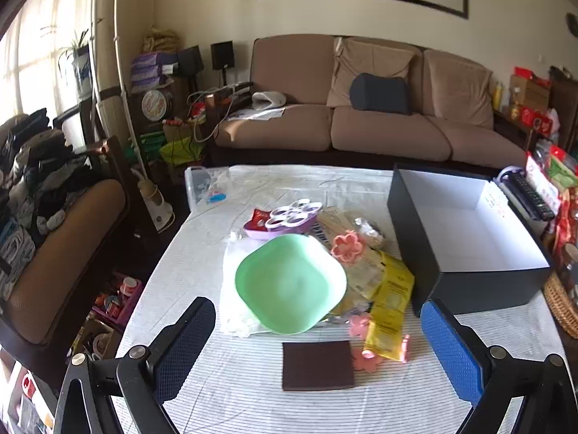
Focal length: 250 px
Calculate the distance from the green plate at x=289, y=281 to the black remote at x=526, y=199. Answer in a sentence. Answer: The straight-line distance between the green plate at x=289, y=281 and the black remote at x=526, y=199 is 24.0 inches.
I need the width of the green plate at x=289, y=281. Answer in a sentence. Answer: The breadth of the green plate at x=289, y=281 is about 5.1 inches.
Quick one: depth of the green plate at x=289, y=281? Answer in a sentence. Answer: Looking through the camera, the green plate at x=289, y=281 is about 13.0 inches away.
